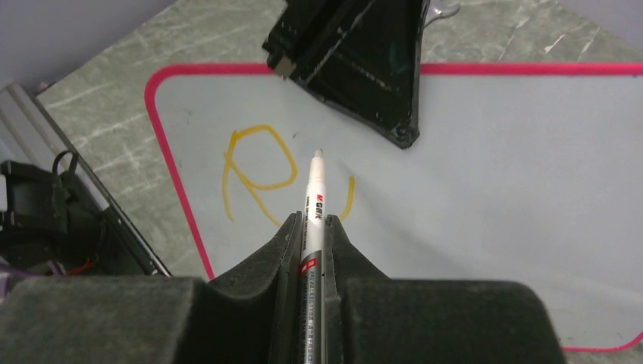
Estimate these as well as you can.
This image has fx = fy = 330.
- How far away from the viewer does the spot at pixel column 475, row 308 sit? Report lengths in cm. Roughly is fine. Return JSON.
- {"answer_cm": 3}
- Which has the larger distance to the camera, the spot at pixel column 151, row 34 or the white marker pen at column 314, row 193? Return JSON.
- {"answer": "spot at pixel column 151, row 34"}
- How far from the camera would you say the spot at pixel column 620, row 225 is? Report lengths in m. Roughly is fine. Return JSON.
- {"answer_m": 0.24}
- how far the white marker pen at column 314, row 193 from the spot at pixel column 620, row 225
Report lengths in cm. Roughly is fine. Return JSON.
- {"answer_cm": 24}
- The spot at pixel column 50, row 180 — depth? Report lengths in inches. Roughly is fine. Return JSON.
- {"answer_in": 13}
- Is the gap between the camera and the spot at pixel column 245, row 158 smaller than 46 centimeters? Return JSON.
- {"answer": true}
